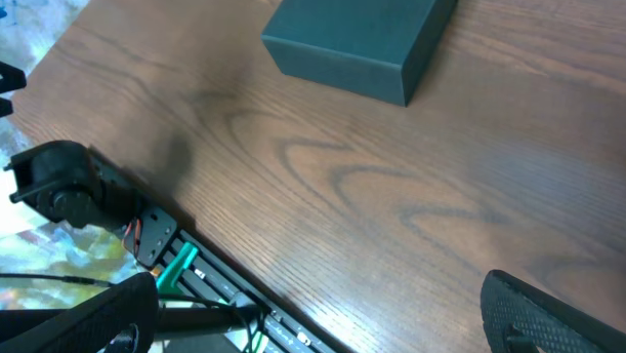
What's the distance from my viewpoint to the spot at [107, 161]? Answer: It's 22.8in away.
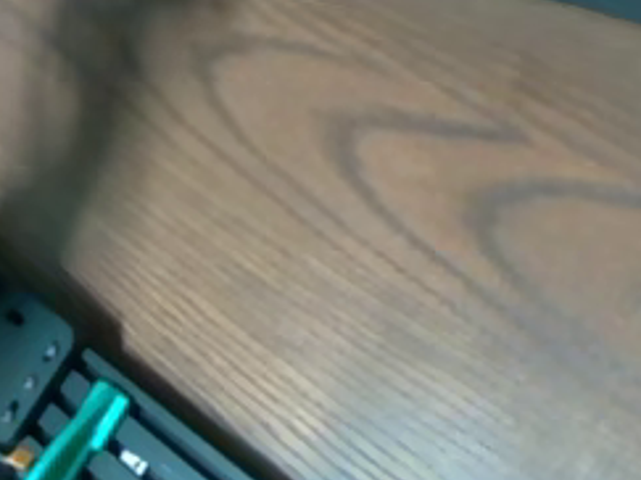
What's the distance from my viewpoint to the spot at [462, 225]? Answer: It's 16.6in away.
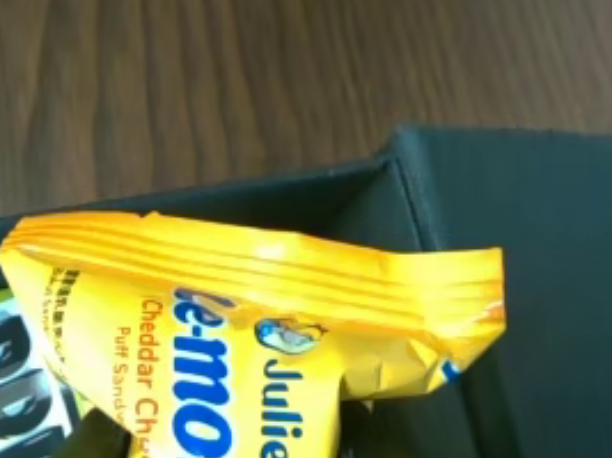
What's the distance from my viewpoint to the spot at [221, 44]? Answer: It's 9.0in away.
